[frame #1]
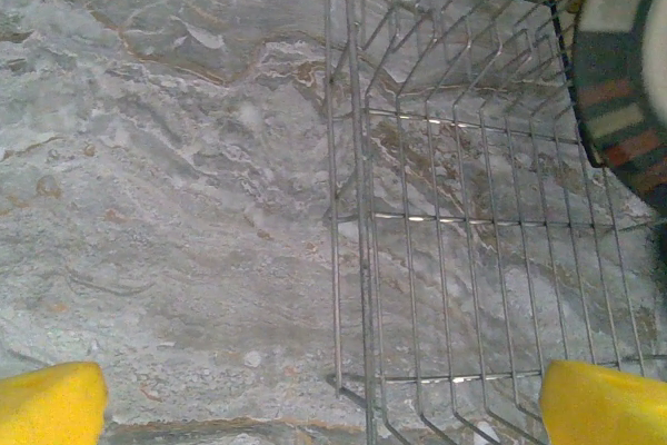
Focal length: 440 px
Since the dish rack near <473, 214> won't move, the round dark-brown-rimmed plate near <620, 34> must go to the left in the image to meet it.
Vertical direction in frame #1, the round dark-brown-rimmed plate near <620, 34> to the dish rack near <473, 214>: down.
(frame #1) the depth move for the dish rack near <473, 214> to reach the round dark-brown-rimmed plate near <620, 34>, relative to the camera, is closer
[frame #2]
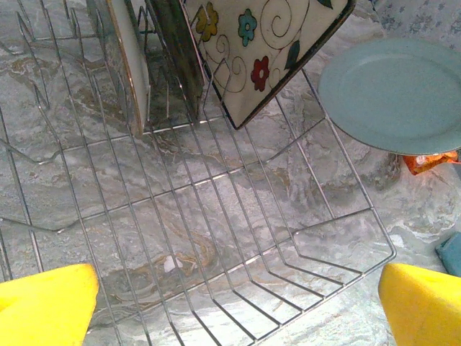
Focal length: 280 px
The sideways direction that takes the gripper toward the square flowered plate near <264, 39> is right.
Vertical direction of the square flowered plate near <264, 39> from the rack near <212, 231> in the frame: up
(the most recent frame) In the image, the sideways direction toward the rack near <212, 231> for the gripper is left.
